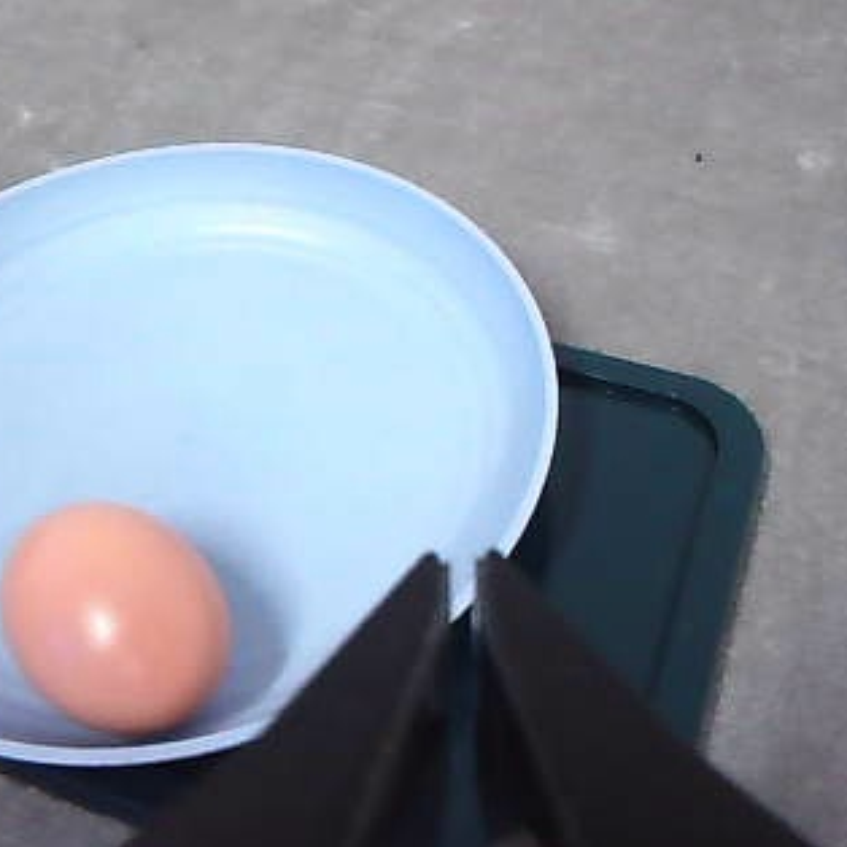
Left or right: which way does the flat black tray at column 648, row 492 travel to reach the brown-orange egg in this shot?
left
Compared to the light blue plate at column 168, row 354, does the flat black tray at column 648, row 492 lie to the left or the right in this wrist-camera image?
right
Is the brown-orange egg over 0.94 inches across?
yes
